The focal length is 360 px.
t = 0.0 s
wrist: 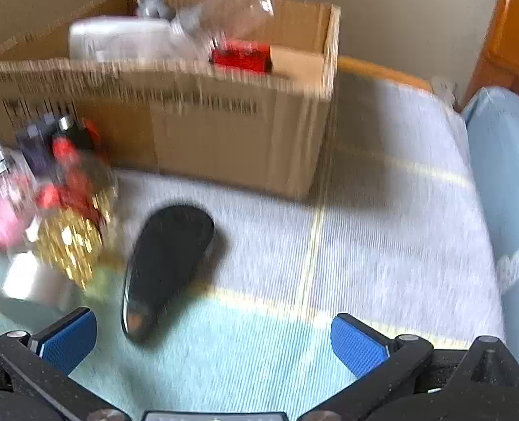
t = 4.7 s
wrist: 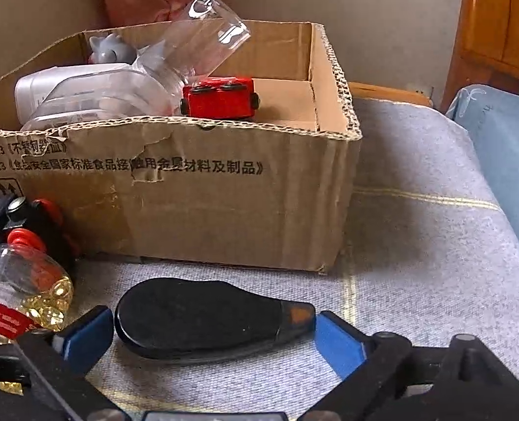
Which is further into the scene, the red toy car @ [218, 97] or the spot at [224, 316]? The red toy car @ [218, 97]
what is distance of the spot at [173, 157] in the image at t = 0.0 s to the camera 22.1 centimetres
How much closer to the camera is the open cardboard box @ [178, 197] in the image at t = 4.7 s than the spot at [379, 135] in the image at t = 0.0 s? 15.6 centimetres
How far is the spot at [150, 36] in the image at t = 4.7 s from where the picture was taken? 33.0 centimetres
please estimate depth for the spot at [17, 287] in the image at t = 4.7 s 11.8 centimetres
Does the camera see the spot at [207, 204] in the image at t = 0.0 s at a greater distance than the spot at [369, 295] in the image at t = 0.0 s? Yes
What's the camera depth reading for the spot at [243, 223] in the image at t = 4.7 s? 15.6 centimetres
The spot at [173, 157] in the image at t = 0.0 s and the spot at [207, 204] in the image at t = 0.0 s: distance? 3.6 centimetres
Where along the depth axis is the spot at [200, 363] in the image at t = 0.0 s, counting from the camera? 15.5 centimetres
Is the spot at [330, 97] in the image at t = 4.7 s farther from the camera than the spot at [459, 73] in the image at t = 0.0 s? No
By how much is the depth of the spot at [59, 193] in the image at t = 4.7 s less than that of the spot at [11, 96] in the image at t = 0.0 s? 5.2 centimetres
